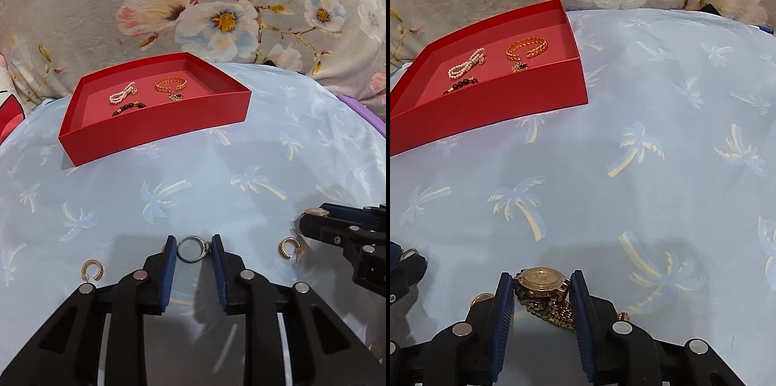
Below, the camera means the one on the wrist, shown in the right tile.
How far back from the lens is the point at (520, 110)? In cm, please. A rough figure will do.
About 22 cm from the camera.
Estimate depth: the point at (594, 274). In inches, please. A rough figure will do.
Estimated at 5 in.
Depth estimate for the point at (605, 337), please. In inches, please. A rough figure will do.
The point at (605, 337) sits about 3 in away.
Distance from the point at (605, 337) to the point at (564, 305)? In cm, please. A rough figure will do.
I'd say 5 cm.
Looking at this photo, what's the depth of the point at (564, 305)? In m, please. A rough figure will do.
I'd say 0.12 m.
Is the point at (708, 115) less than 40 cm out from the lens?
Yes
